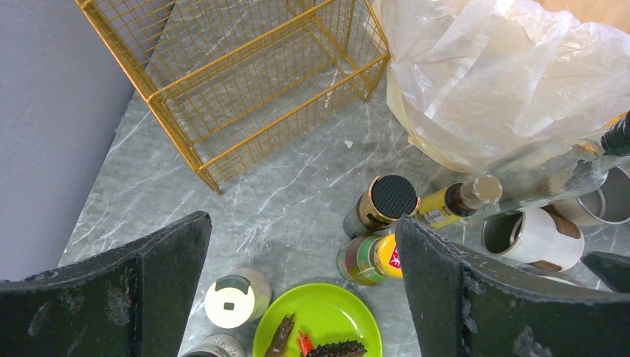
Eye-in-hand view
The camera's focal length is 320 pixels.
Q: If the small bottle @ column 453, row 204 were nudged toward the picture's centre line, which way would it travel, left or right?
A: left
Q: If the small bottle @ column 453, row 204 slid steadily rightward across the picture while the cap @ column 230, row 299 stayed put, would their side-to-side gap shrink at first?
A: no
